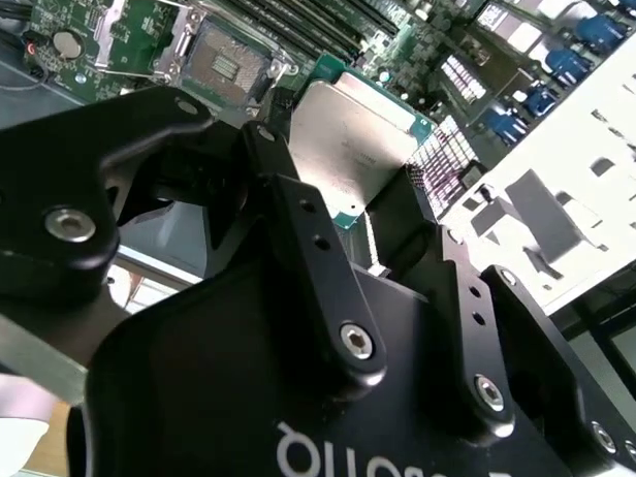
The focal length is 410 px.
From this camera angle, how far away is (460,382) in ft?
0.251

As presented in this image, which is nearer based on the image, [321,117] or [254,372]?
[254,372]

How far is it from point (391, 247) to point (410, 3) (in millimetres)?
187

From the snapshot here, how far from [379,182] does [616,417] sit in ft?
0.322

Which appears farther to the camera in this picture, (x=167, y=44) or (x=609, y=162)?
(x=609, y=162)

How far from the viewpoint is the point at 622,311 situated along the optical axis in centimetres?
150.7

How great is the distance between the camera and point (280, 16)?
30.7 cm

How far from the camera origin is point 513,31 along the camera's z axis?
0.320m

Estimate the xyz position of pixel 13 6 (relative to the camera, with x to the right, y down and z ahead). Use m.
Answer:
(-0.235, -0.180, 0.308)

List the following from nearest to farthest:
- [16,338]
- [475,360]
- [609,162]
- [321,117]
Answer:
[16,338], [475,360], [321,117], [609,162]

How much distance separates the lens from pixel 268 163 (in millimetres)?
102

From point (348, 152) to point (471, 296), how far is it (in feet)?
0.228

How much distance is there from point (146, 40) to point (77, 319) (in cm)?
32.0

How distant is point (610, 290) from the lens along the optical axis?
1.643 meters

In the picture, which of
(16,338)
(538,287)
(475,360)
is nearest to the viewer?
(16,338)

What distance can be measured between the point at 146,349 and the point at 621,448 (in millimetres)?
101

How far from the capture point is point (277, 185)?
0.092 metres

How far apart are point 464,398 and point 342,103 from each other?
9.8 centimetres

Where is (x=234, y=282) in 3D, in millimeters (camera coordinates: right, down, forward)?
(-16, 8, 77)

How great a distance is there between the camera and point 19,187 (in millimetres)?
64

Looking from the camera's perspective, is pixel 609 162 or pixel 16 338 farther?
pixel 609 162

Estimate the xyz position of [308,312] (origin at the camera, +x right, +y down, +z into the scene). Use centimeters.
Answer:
(-0.2, 1.3, 7.0)

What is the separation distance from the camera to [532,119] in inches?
9.26
